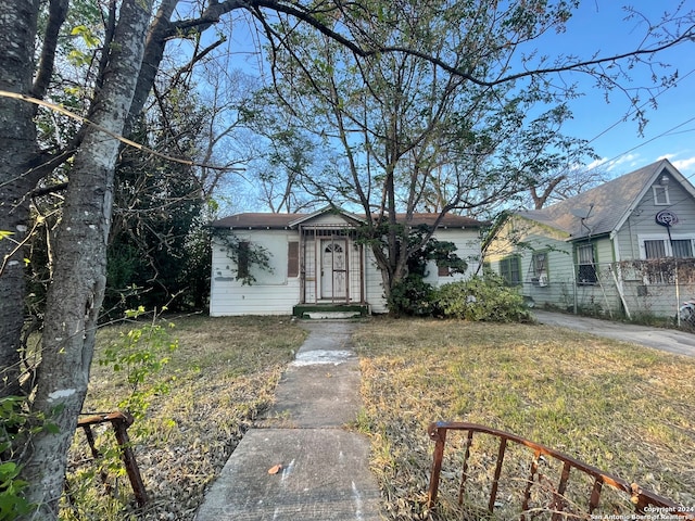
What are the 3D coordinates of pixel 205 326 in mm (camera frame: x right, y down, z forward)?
(-3734, 1731, 8133)

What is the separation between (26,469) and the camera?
1078 millimetres

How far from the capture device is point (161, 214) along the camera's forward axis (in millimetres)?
2230

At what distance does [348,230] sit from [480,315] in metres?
4.63

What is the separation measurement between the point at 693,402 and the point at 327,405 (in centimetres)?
375

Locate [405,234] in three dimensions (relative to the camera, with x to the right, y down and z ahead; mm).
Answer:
(1691, -743, 8984)

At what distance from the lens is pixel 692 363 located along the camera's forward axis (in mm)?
4520

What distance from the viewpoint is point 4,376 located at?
1.14m

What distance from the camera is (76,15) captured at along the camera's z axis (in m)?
2.03

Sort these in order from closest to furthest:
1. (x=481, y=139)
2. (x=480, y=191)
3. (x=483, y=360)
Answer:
(x=483, y=360), (x=481, y=139), (x=480, y=191)

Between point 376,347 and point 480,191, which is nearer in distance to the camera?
point 376,347

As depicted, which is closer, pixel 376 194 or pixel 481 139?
pixel 481 139

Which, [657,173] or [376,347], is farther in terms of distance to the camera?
[657,173]

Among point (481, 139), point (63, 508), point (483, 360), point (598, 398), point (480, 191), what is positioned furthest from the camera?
point (480, 191)

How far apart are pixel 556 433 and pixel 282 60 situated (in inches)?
167

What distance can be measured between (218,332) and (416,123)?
7.19 meters

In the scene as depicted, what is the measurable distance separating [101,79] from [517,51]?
795 cm

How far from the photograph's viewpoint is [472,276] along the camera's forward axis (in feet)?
33.0

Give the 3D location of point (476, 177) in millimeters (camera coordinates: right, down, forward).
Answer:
(3589, -2317, 8609)

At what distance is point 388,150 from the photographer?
27.6ft

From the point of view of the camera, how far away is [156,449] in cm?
231

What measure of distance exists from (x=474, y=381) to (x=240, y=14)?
438 cm

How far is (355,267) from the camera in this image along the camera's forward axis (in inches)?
406
